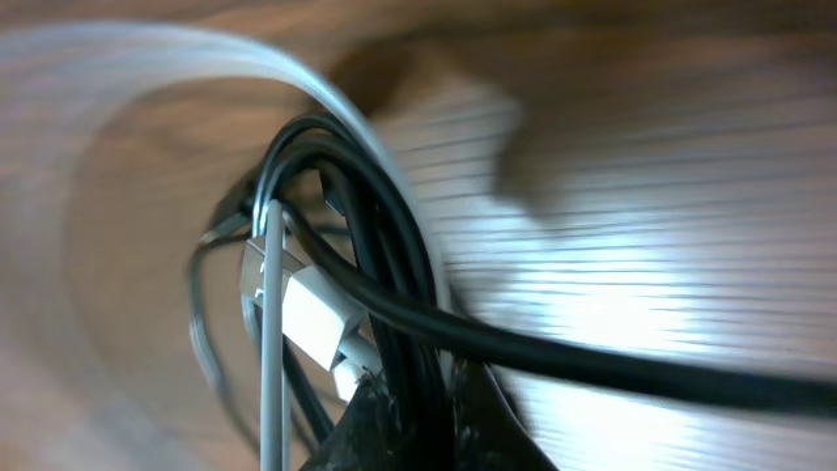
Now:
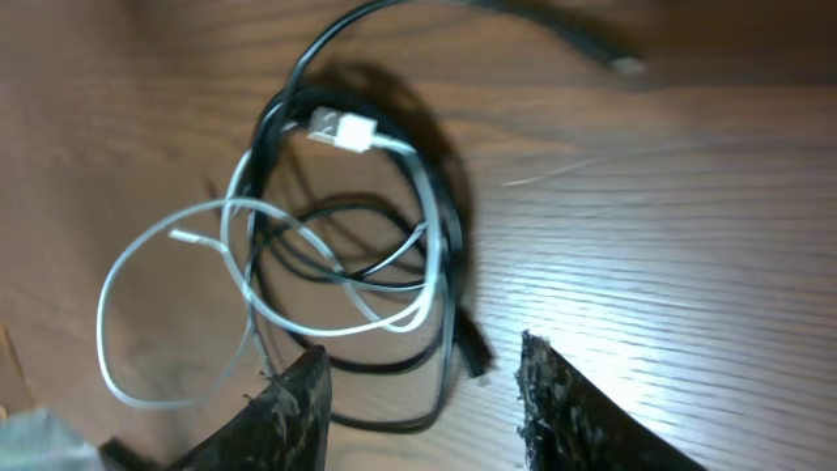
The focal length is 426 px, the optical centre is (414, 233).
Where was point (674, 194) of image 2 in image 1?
out of view
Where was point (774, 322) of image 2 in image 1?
out of view
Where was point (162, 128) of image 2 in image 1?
[46, 136]
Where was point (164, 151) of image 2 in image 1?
[58, 168]
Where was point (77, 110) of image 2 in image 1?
out of view
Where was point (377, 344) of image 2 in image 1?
hidden
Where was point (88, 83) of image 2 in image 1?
out of view
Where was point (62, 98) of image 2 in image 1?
out of view
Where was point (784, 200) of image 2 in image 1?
out of view
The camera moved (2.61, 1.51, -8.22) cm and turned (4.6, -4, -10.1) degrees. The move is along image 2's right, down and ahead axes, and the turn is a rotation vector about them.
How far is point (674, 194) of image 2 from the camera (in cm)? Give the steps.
Match in image 1: out of view, so can't triangulate
Depth: about 14.7 cm
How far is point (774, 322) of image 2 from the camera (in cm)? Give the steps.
Match in image 1: out of view, so can't triangulate
Depth: about 14.1 cm
